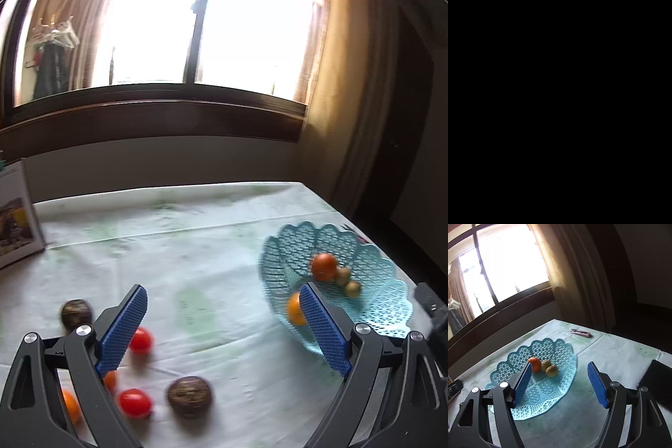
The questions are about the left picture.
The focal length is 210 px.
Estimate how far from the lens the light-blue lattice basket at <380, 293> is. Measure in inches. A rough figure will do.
Roughly 9 in.
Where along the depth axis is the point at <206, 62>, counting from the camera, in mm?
Roughly 607 mm.
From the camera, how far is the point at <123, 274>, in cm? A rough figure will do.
Roughly 24 cm.
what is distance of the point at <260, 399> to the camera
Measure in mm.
Roughly 143 mm.
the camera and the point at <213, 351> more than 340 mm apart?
No.
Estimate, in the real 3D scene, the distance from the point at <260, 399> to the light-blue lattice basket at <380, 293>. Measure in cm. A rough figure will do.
Roughly 22 cm.
